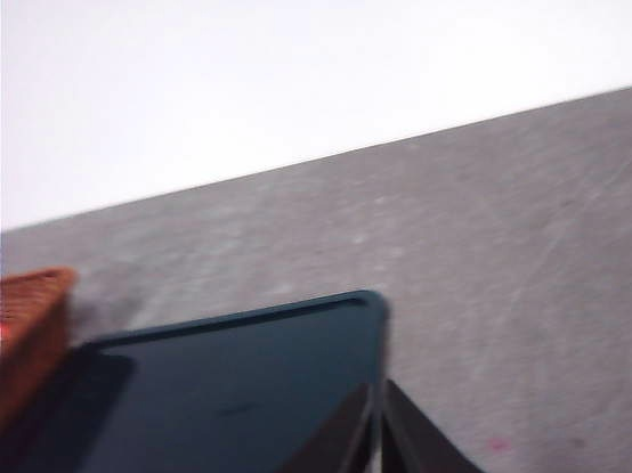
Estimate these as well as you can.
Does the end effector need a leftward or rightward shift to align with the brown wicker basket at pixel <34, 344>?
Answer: To reach the brown wicker basket at pixel <34, 344>, the hand has to go left.
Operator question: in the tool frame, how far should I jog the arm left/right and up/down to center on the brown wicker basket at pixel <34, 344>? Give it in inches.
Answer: In the tool frame, pointing the fingers straight at the brown wicker basket at pixel <34, 344> calls for a shift of 10.1 inches left and 4.7 inches down.
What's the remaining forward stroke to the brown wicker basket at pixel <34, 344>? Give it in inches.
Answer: The fingertips would draw level with the brown wicker basket at pixel <34, 344> after a forward move of 9.4 inches.
